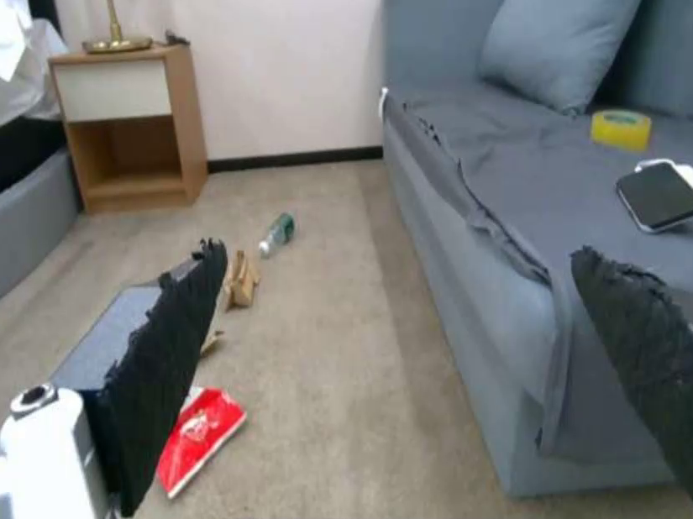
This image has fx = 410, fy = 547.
Looking at this photo, what's the depth of the point at column 366, row 12? Use a full sentence.
From where the picture was taken, the point at column 366, row 12 is about 1.77 m away.

Looking at this photo, what's the depth of the point at column 662, row 92? Use a full sentence.
From where the picture was taken, the point at column 662, row 92 is about 1.05 m away.

Looking at this photo, what's the depth of the red packet near column 202, row 438? Use a full sentence.
From where the picture was taken, the red packet near column 202, row 438 is about 0.74 m away.

Looking at this photo, what's the depth of the point at column 55, row 172? Use a full sentence.
From where the picture was taken, the point at column 55, row 172 is about 1.45 m away.

Looking at this photo, what's the depth of the point at column 622, row 426? Use a full sentence.
From where the picture was taken, the point at column 622, row 426 is about 0.51 m away.

Looking at this photo, what's the depth of the point at column 338, row 21? Use a full sentence.
From where the picture was taken, the point at column 338, row 21 is about 1.77 m away.

